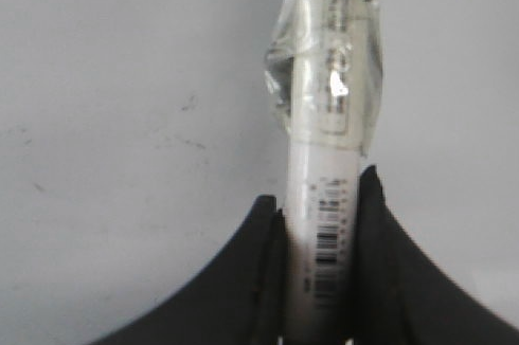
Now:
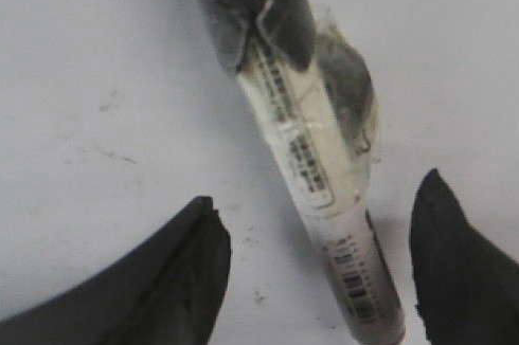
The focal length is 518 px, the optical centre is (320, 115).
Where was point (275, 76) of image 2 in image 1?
moved
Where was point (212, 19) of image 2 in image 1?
moved
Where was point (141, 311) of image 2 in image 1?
on the gripper
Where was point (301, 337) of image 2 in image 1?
hidden
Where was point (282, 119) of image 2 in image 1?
moved
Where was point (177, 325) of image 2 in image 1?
on the gripper
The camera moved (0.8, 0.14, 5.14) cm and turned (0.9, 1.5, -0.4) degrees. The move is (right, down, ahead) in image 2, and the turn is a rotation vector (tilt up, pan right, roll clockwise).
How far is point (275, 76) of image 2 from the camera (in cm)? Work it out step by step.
Match in image 1: it moved, so can't triangulate
Depth ≈ 10.0 cm
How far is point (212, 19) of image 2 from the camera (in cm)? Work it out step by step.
Match in image 1: it moved, so can't triangulate
Depth ≈ 9.8 cm
